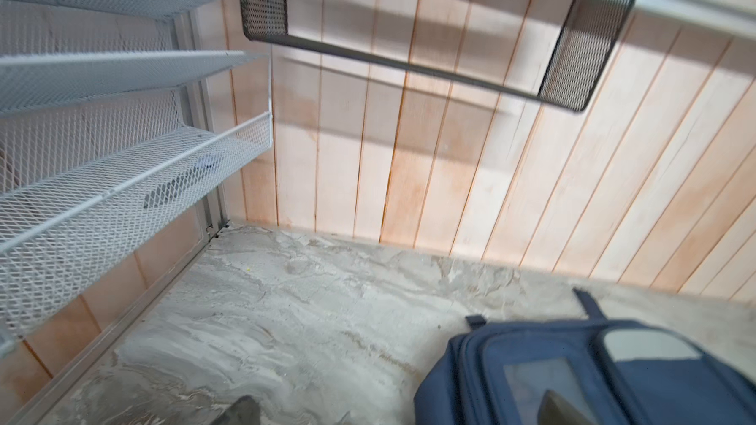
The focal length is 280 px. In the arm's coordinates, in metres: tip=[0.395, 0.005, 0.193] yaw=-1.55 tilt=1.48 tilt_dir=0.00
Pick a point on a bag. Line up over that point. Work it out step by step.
Bag: pixel (699, 424)
Going straight down, the gripper lands: below the picture
Gap right in the picture ≈ 0.294 m
Gap up in the picture ≈ 0.076 m
Picture right, in the arm's axes = (cos(yaw), sin(yaw)) = (cos(-1.55), sin(-1.55)) = (0.021, -1.000)
Picture up, in the arm's axes = (-sin(yaw), cos(yaw)) = (1.000, 0.021)
Move = gap right × picture right + gap up × picture up = 0.294 × (0.021, -1.000) + 0.076 × (1.000, 0.021) = (0.082, -0.292) m
New position = tip + move = (0.395, 0.005) + (0.082, -0.292) = (0.477, -0.287) m
Distance to move = √(0.082² + (-0.292)²) = 0.303 m
Already lined up (within 0.02 m)? 0.303 ≥ 0.02, so no
